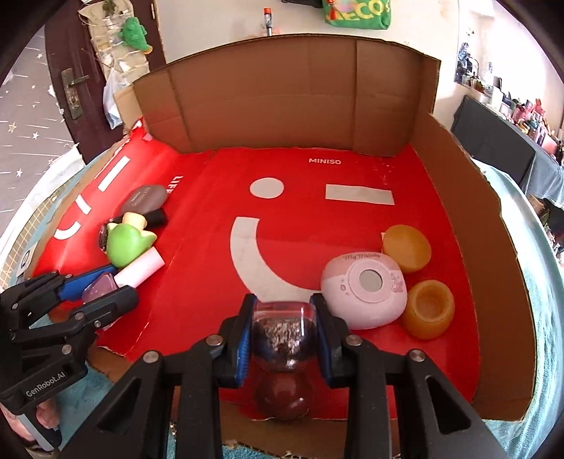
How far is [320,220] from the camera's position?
0.562 feet

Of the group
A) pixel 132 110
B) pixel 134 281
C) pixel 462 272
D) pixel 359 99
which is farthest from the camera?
pixel 132 110

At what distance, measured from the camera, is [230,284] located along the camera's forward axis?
14.1 cm

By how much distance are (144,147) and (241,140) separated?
5.52 inches

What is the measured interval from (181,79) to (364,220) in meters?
0.254

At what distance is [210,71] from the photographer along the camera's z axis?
16.9 cm

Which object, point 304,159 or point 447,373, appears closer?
point 447,373

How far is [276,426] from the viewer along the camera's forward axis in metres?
0.075

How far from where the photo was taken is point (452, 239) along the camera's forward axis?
0.116 meters

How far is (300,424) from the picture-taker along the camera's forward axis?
3.07 inches

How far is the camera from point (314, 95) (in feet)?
0.597

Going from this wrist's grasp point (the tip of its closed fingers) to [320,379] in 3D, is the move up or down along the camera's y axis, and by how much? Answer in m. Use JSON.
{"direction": "down", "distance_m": 0.035}

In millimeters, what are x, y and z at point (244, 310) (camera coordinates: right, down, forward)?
(-18, 31, 99)

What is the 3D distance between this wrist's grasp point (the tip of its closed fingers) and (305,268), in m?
0.030

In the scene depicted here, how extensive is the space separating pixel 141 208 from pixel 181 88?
6.01 inches

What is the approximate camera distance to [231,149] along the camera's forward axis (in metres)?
0.249

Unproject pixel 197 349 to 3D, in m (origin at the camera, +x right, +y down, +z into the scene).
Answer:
(-0.032, 0.039, 0.071)

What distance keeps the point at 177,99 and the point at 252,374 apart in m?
0.292

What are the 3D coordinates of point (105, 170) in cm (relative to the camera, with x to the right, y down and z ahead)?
(-21.5, -9.1, 18.5)

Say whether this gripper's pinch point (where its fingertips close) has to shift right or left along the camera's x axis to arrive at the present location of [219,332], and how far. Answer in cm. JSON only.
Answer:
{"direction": "left", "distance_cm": 2.9}

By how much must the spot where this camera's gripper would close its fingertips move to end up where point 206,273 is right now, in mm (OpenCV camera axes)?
(-56, -17, 18)

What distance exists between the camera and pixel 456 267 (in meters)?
0.107

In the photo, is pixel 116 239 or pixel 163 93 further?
pixel 163 93

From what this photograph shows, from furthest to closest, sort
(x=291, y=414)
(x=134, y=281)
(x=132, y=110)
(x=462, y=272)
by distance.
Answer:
(x=132, y=110), (x=134, y=281), (x=462, y=272), (x=291, y=414)

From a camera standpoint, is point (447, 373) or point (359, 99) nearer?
point (447, 373)

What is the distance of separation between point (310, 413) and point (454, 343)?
0.300 feet

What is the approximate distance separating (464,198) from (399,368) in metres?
0.115
